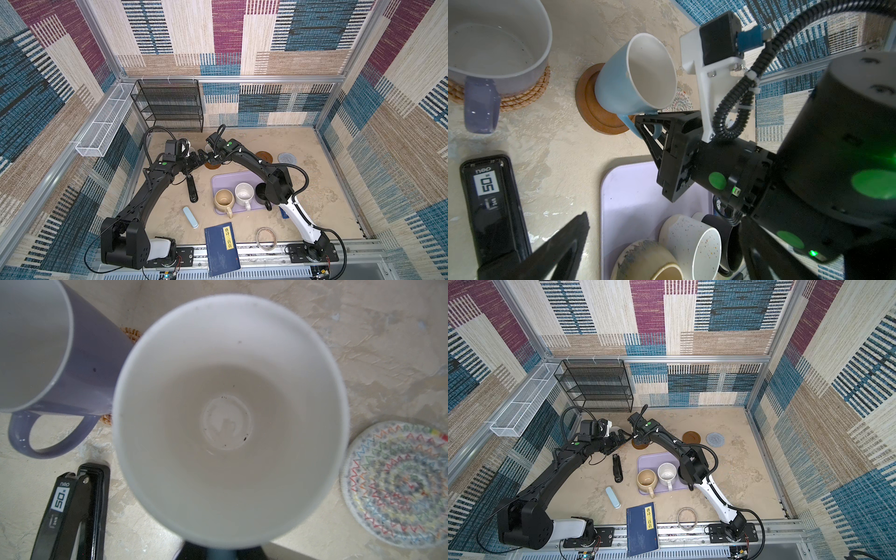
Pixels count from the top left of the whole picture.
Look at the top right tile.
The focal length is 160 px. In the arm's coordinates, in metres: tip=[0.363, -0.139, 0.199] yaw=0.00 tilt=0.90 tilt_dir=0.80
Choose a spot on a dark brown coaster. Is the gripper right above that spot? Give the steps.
Dark brown coaster: pixel (591, 109)
Going straight down, the gripper lands at: (578, 185)
Error right in the picture ≈ 0.008 m
Error up in the picture ≈ 0.107 m
Picture right, in the arm's axes = (cos(yaw), sin(yaw)) = (cos(0.00), sin(0.00)) = (1.000, 0.000)
Picture up, in the arm's axes = (-sin(yaw), cos(yaw)) = (0.000, 1.000)
Move = error right * picture right + error up * picture up = 0.008 * (1.000, 0.000) + 0.107 * (0.000, 1.000) = (0.008, 0.107) m
Goal = tip + move = (0.363, -0.139) + (0.008, 0.107) = (0.371, -0.032) m
Distance to move = sqrt(0.008^2 + 0.107^2) = 0.107 m
Lined up (within 0.02 m)? 0.107 >= 0.02, so no
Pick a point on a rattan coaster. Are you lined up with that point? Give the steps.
Rattan coaster: pixel (525, 96)
Going straight down, the gripper lands at: (578, 185)
Error right in the picture ≈ -0.067 m
Error up in the picture ≈ 0.108 m
Picture right, in the arm's axes = (cos(yaw), sin(yaw)) = (cos(0.00), sin(0.00)) = (1.000, 0.000)
Picture up, in the arm's axes = (-sin(yaw), cos(yaw)) = (0.000, 1.000)
Move = error right * picture right + error up * picture up = -0.067 * (1.000, 0.000) + 0.108 * (0.000, 1.000) = (-0.067, 0.108) m
Goal = tip + move = (0.363, -0.139) + (-0.067, 0.108) = (0.296, -0.031) m
Distance to move = sqrt((-0.067)^2 + 0.108^2) = 0.127 m
Lined up (within 0.02 m)? 0.127 >= 0.02, so no
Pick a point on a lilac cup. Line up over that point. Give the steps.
Lilac cup: pixel (496, 50)
Going straight down, the gripper lands at: (578, 185)
Error right in the picture ≈ -0.097 m
Error up in the picture ≈ 0.153 m
Picture right, in the arm's axes = (cos(yaw), sin(yaw)) = (cos(0.00), sin(0.00)) = (1.000, 0.000)
Picture up, in the arm's axes = (-sin(yaw), cos(yaw)) = (0.000, 1.000)
Move = error right * picture right + error up * picture up = -0.097 * (1.000, 0.000) + 0.153 * (0.000, 1.000) = (-0.097, 0.153) m
Goal = tip + move = (0.363, -0.139) + (-0.097, 0.153) = (0.266, 0.014) m
Distance to move = sqrt((-0.097)^2 + 0.153^2) = 0.181 m
Already lined up (within 0.02 m)? 0.181 >= 0.02, so no
